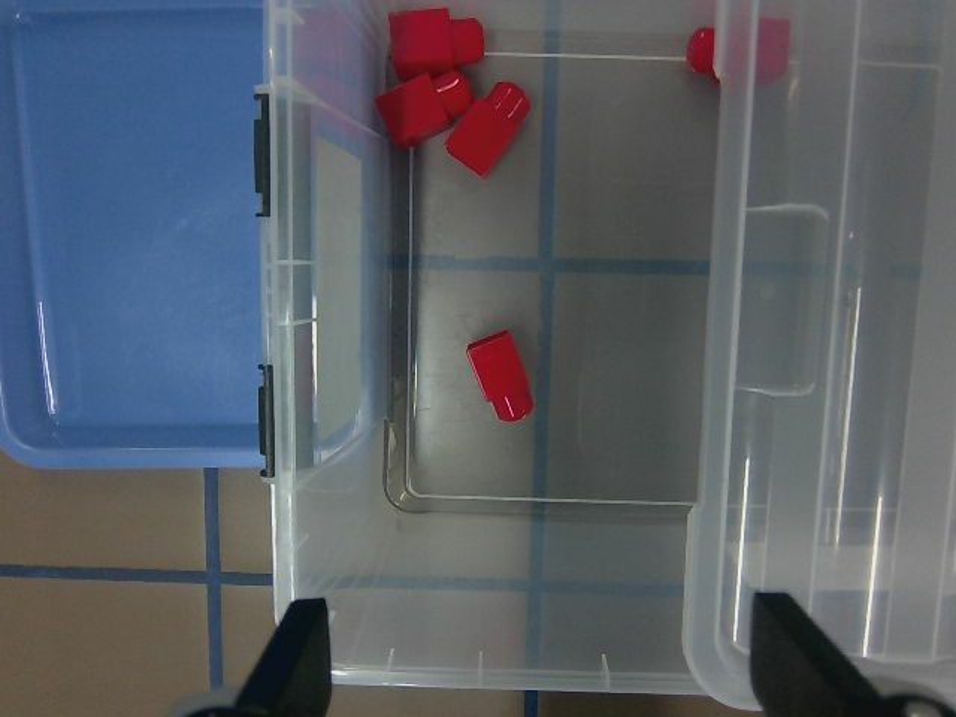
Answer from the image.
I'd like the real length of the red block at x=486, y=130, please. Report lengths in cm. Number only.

6

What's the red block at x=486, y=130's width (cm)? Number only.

3

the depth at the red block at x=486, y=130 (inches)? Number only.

17

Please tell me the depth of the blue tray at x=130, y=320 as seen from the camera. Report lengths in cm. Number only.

48

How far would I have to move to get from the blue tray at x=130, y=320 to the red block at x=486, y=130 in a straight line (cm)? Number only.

28

